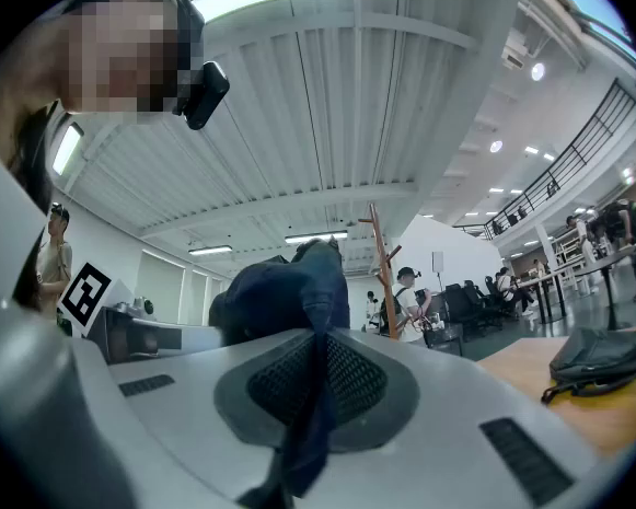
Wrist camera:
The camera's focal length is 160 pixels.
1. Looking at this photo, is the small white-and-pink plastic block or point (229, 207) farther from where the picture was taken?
not visible
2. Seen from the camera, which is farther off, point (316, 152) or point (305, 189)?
point (305, 189)
